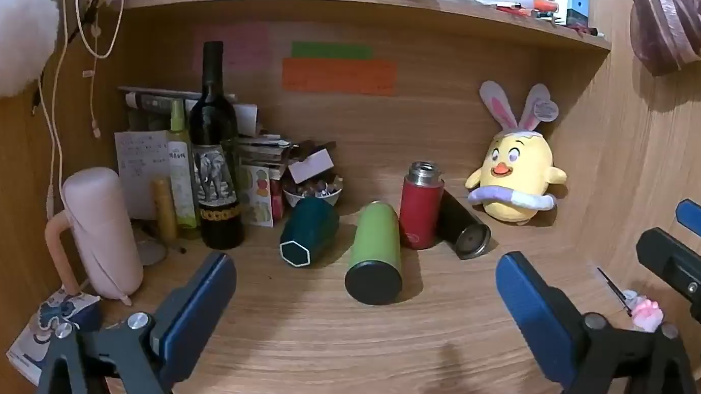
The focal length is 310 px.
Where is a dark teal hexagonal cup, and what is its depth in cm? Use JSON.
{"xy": [309, 231], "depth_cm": 39.9}
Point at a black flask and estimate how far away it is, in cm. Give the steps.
Position in the image: (463, 225)
Opposite edges: (447, 242), (472, 215)
Apparent size = √((472 − 447)² + (242 − 215)²) = 37 px
Actual size ≈ 5.5 cm
Distance = focal length × actual size ÷ apparent size = 310 × 5.5 ÷ 37 = 46.1 cm
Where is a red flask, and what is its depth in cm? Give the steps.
Position in the image: (420, 205)
Opposite edges: (413, 249), (427, 162)
Apparent size = √((427 − 413)² + (249 − 162)²) = 88 px
Actual size ≈ 13.5 cm
Distance = focal length × actual size ÷ apparent size = 310 × 13.5 ÷ 88 = 47.6 cm
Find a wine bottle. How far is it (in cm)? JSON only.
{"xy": [215, 152], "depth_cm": 37.4}
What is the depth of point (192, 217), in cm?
42.3
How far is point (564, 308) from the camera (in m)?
0.066
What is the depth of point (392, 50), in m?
0.550
